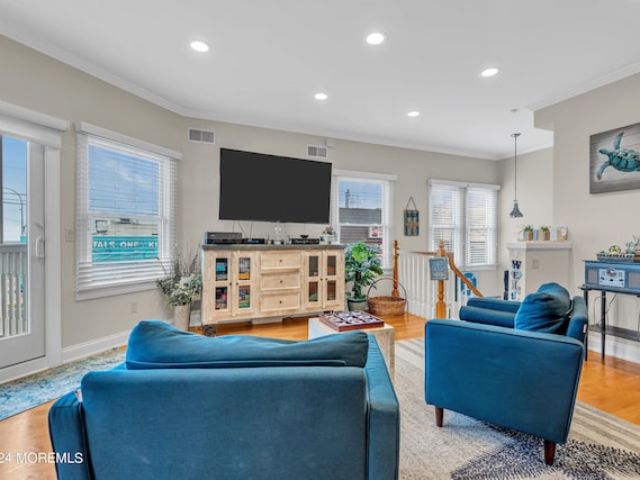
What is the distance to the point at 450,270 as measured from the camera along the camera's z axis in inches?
173

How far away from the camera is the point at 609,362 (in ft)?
10.1

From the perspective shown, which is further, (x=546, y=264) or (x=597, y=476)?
(x=546, y=264)

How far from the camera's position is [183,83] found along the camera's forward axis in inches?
142

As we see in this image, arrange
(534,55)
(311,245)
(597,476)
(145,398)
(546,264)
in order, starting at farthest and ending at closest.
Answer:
1. (311,245)
2. (546,264)
3. (534,55)
4. (597,476)
5. (145,398)

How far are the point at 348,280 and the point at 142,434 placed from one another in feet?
13.6

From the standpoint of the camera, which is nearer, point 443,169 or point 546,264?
point 546,264

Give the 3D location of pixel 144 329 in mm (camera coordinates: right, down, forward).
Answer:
(-581, 299, 1171)

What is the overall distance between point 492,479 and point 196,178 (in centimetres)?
415

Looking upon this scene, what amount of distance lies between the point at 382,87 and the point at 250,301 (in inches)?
112

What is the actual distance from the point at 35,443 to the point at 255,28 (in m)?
3.04

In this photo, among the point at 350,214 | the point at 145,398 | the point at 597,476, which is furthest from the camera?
the point at 350,214

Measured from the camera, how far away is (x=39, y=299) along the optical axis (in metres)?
3.01

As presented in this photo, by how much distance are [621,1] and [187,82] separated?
3612 millimetres

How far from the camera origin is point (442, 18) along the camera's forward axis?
246 centimetres

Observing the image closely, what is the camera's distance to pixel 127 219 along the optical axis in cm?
376

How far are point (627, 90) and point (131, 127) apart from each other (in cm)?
488

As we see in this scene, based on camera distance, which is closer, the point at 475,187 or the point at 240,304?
the point at 240,304

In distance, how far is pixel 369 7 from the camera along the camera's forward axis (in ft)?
7.78

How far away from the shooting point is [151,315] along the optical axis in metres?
3.98

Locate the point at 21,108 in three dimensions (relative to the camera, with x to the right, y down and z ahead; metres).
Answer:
(-2.32, -1.03, 2.78)

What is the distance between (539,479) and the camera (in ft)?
5.19

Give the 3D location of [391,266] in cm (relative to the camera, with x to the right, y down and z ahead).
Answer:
(117, 44, 557)
